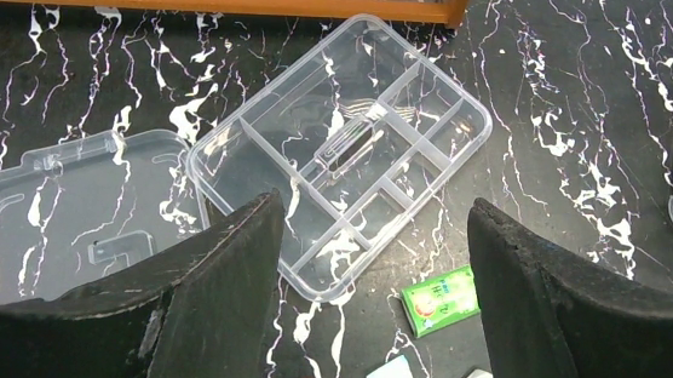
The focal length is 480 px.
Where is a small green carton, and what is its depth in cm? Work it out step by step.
Location: (439, 302)
Opposite edges: (434, 278), (451, 323)
Size in the image = √((451 - 434)² + (323 - 278)²) = 48 px
True size ≈ 3.3 cm
Distance from the camera = focal length · true size / size in the image = 480 · 3.3 / 48 = 33.0 cm
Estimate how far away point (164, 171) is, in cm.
37.7
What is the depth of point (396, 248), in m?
0.37
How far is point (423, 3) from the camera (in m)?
0.42
